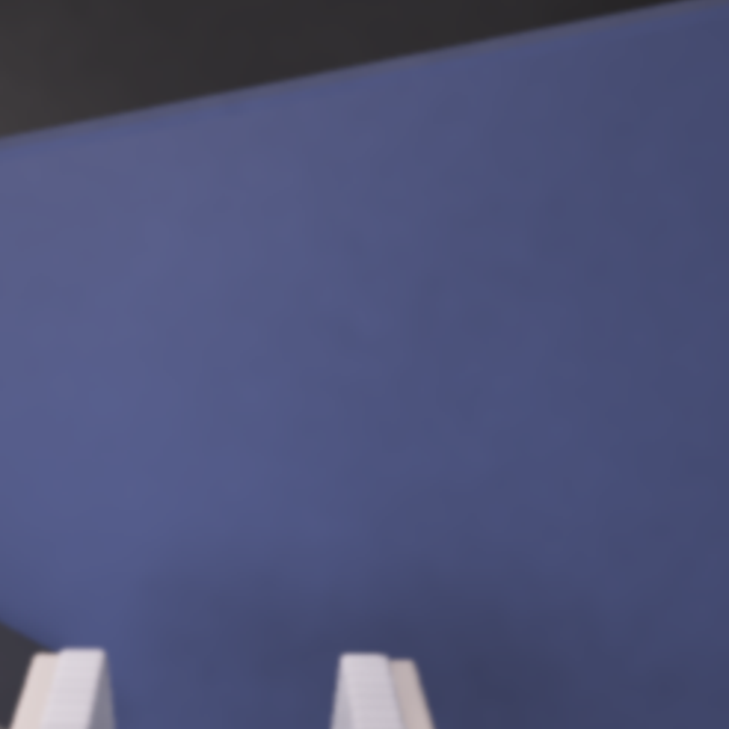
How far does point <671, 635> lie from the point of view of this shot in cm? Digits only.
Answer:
24.8
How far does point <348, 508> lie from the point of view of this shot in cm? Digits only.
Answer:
20.4
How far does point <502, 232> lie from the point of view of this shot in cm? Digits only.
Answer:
18.1
